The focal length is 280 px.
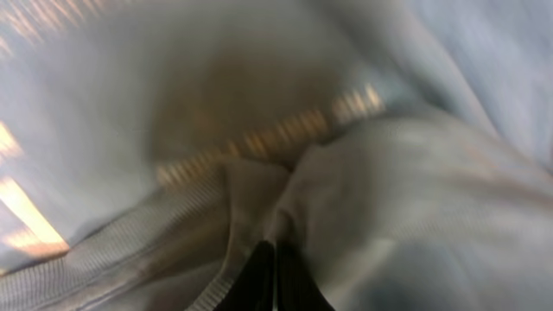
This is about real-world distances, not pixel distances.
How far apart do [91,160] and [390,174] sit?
10.9cm

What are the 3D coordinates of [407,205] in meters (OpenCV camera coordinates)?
(0.052, 0.020, 0.108)

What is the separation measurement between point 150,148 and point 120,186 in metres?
0.020

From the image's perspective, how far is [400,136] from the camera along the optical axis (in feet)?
0.337

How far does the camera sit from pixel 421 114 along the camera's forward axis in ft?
0.338

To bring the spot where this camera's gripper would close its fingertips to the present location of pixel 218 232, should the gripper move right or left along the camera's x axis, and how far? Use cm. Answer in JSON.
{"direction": "left", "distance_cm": 2.2}

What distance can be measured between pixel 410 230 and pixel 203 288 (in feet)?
0.289

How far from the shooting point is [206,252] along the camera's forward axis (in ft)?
0.370

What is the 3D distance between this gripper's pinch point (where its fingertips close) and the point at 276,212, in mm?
17

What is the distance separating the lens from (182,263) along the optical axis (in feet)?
0.374

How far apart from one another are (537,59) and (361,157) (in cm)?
7.3

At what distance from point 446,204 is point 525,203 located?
0.036 m

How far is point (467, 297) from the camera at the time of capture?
0.137 m

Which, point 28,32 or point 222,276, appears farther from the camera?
point 222,276

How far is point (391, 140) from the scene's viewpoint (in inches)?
4.05

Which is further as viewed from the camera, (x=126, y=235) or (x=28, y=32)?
(x=126, y=235)

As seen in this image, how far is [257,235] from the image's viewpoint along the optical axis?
0.356 feet

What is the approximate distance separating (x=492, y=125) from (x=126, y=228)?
0.148 metres

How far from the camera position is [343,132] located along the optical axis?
105 millimetres

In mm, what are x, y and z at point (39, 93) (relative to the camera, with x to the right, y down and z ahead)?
(-76, -20, 90)

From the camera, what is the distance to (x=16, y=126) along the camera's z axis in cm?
9.3

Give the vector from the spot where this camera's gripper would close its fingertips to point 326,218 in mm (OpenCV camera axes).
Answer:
(20, -10, 11)

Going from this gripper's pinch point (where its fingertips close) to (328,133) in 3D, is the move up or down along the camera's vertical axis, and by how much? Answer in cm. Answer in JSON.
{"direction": "up", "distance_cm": 4.3}

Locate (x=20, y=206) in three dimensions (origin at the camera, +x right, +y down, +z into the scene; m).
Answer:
(-0.093, 0.019, 0.102)

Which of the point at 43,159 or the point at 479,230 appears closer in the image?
the point at 43,159
